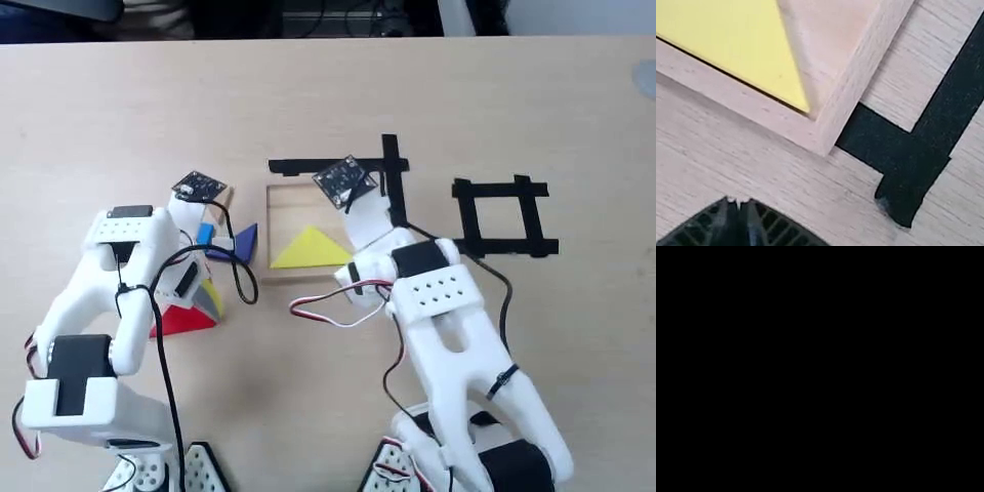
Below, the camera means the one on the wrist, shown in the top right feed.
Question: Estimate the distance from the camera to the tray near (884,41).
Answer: Depth: 17.3 cm.

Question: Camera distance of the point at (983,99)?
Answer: About 18.6 cm from the camera.

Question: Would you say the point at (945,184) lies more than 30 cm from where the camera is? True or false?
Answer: false

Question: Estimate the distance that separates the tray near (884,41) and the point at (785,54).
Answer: roughly 3.6 cm

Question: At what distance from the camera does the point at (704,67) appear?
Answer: Roughly 16.4 cm.

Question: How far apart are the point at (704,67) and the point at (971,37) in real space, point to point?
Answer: The distance is about 10.0 cm.

